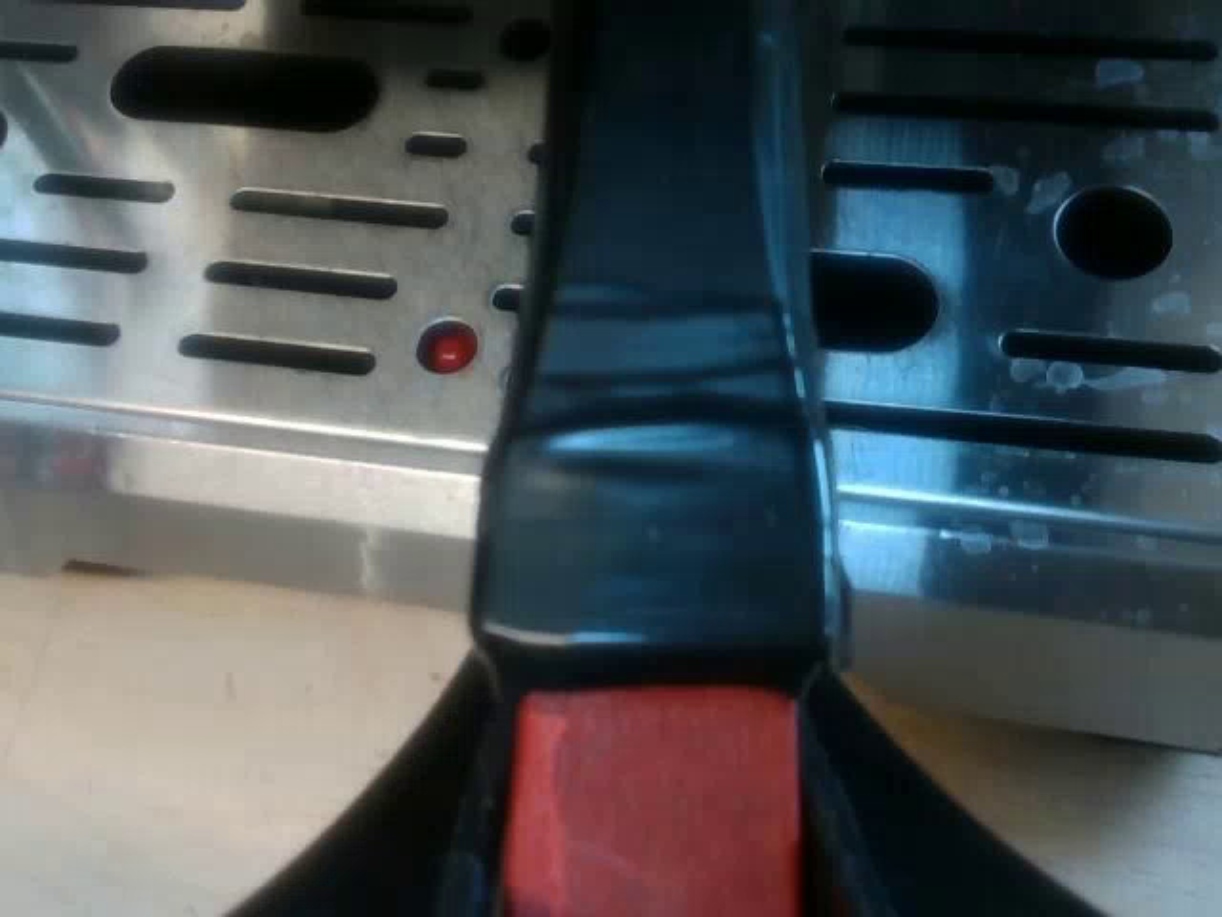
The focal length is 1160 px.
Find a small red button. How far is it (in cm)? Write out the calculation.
Position in the image: (447, 350)
Edge pixels: (419, 347), (476, 347)
Apparent span = 476 - 419 = 57 px
Actual span ≈ 1.1 cm
Depth = focal length * actual span / apparent span = 1160 * 1.1 / 57 = 22.4 cm
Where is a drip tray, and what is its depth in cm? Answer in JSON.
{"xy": [1012, 440], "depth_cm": 19.2}
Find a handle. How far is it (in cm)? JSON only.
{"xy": [659, 344], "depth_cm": 10.7}
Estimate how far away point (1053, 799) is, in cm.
22.4
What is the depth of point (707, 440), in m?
0.102
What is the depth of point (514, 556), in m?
0.094
